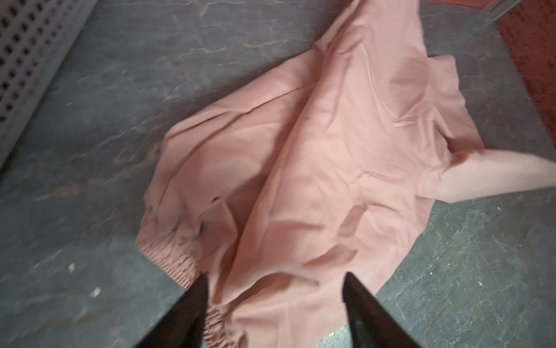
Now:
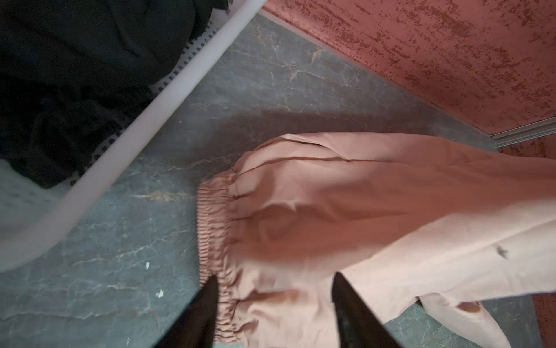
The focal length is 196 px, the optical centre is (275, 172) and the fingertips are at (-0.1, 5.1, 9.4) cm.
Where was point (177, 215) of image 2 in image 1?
[94, 205]
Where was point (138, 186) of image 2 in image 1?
[36, 188]
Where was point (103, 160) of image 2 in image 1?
out of view
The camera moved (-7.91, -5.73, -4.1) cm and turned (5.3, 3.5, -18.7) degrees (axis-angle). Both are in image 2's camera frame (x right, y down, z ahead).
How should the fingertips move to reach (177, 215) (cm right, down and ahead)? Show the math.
Match in image 1: (94, 205)
Lens distortion: small
With the camera's turn undone = (94, 205) rotated by (-5.3, -3.5, 18.7) degrees = (65, 160)
Parallax in x = 65 - 177 = -112 px
Pixels from centre = 65 - 275 = -210 px
Depth = (focal length * move right - pixels from centre * move ahead) / parallax = (196 * (-7.91) - (-210) * (-4.1)) / (-112) = (-1550.36 - 861) / (-112) = -2411.36 / (-112) = 21.5 cm
Right of the camera ~ -10.8 cm
Down from the camera ~ 4.4 cm
Offset = (right, down, depth) - fingertips = (-10.8, 4.4, 21.5) - (-0.1, 5.1, 9.4) = (-10.7, -0.7, 12.1) cm
Between the fingers? no
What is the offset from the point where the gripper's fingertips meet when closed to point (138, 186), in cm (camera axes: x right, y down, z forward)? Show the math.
Match in image 1: (36, 188)
Lens distortion: small
With the camera's turn undone = (36, 188) rotated by (-5.3, -3.5, 18.7) degrees = (11, 122)
Parallax in x = 11 - 138 = -127 px
Pixels from centre = 11 - 275 = -264 px
Depth = (focal length * move right - pixels from centre * move ahead) / parallax = (196 * (-7.91) - (-264) * (-4.1)) / (-127) = (-1550.36 - 1082.4) / (-127) = -2632.76 / (-127) = 20.7 cm
Right of the camera = (x - centre x) * depth / focal length = (138 - 275) * 20.7 / 196 = -14.5 cm
Down from the camera = (y - centre y) * depth / focal length = (186 - 172) * 20.7 / 196 = 1.5 cm
Offset = (right, down, depth) - fingertips = (-14.5, 1.5, 20.7) - (-0.1, 5.1, 9.4) = (-14.4, -3.6, 11.3) cm
Between the fingers? no
